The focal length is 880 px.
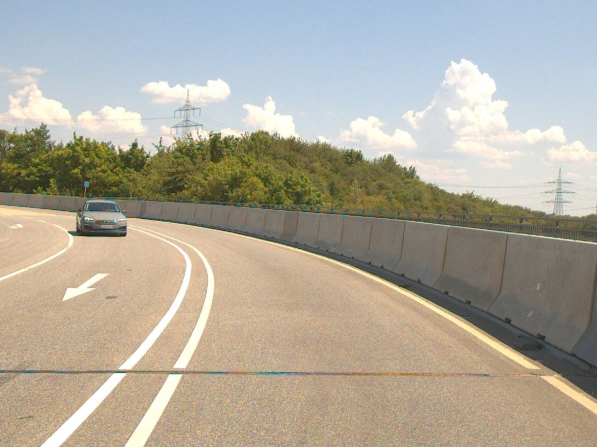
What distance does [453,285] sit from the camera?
15.1 m

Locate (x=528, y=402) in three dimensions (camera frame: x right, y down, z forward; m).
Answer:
(1.90, 1.41, 7.27)

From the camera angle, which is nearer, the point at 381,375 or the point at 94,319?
the point at 381,375

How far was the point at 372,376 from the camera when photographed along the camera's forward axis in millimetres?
8173

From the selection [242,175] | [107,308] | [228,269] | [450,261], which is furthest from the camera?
[242,175]

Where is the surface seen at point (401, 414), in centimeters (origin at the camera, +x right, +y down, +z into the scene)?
(79, 139, 671)

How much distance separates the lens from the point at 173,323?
1157 cm

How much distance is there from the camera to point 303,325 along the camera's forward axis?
11.6 metres

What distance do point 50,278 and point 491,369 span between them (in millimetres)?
11525

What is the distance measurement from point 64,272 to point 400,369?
38.7 ft

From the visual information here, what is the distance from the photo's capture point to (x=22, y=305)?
1314cm

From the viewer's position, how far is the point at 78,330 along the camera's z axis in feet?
35.8

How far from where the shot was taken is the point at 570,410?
6825 mm

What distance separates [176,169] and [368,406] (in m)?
66.2

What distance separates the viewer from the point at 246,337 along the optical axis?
34.5 ft

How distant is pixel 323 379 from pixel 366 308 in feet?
18.7

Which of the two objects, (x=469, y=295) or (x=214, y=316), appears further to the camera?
(x=469, y=295)

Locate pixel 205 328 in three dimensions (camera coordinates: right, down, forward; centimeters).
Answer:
(-118, 127, 1113)

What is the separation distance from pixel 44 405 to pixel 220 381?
1643mm

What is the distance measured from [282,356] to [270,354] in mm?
157

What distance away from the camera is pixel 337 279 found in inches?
745

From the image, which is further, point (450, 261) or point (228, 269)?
point (228, 269)

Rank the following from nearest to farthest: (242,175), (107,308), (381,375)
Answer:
(381,375) < (107,308) < (242,175)
